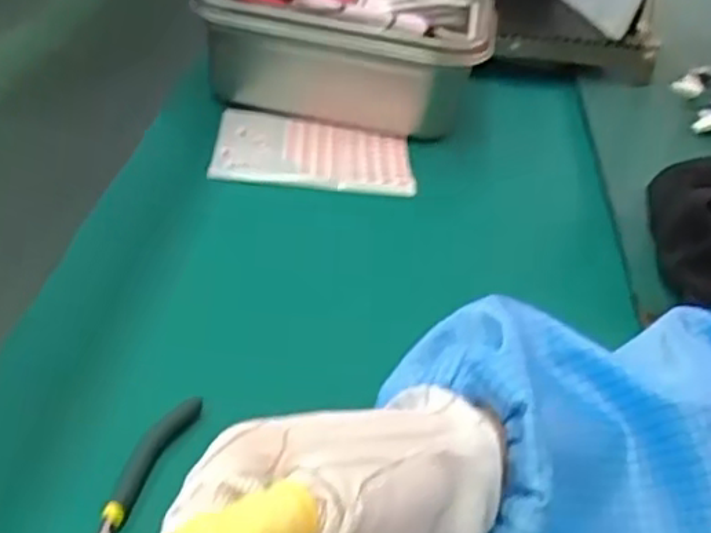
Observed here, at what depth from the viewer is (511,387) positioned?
28.3 centimetres

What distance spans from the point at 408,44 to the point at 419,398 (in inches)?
16.29

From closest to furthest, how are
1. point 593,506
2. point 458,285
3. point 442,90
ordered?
point 593,506 < point 442,90 < point 458,285

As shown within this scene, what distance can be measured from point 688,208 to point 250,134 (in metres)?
0.34

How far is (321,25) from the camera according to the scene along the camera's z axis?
0.65 meters

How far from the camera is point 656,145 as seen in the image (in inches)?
30.16

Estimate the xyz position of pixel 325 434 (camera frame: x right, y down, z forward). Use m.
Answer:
(-0.009, 0.052, 0.253)

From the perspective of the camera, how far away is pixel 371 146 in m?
0.69

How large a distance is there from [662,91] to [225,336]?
0.49 metres

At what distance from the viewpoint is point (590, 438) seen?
0.33 m

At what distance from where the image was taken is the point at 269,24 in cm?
65.2

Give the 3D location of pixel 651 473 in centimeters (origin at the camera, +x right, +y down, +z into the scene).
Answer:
(11.4, 8.0, 32.2)

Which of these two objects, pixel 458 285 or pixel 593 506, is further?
pixel 458 285

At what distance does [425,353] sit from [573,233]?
1.294 ft

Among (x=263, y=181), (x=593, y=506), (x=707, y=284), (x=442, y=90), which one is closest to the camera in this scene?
(x=593, y=506)

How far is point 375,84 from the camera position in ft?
2.21

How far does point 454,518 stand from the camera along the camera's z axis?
0.26 m

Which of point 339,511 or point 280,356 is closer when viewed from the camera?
point 339,511

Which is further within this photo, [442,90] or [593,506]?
[442,90]

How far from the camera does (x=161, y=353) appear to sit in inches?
29.98

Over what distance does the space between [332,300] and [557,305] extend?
0.671 ft

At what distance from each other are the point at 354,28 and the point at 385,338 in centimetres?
29.8

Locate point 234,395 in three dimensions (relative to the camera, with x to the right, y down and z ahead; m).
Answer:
(-0.118, 0.127, 0.804)
